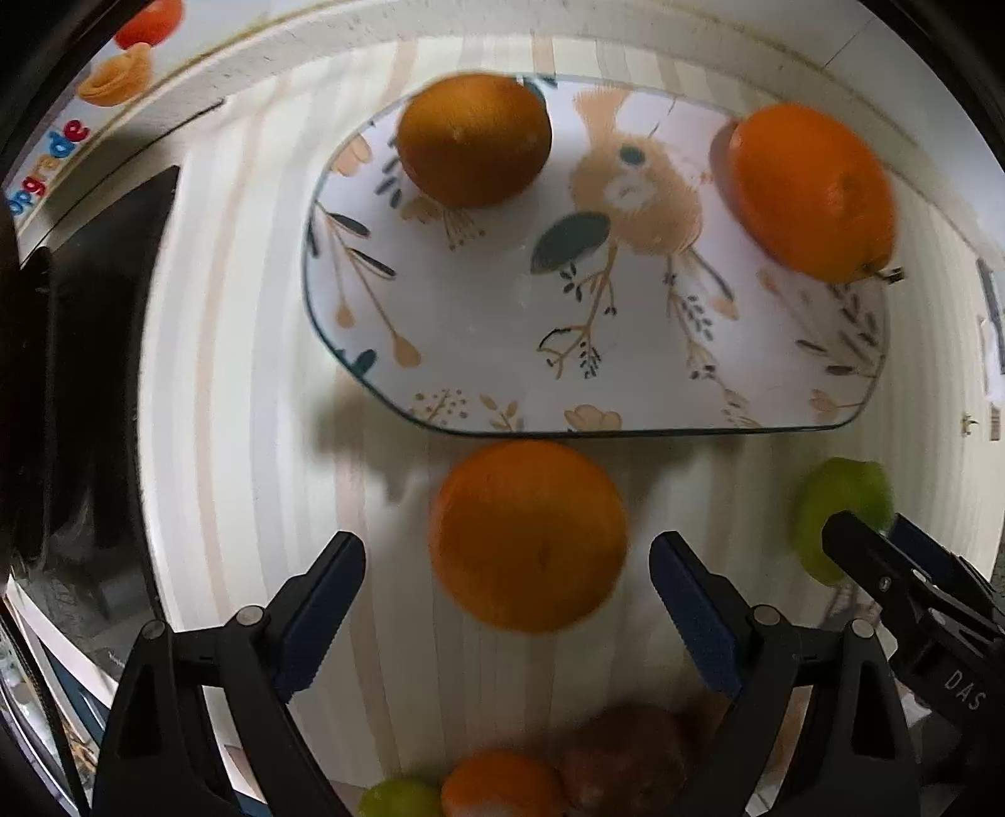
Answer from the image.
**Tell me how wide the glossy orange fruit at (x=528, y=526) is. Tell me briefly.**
Approximately 6.0 centimeters.

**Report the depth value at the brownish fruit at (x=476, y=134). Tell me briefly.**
Estimated at 9.2 centimeters.

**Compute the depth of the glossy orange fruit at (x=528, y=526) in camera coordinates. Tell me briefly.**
Depth: 10.2 centimeters.

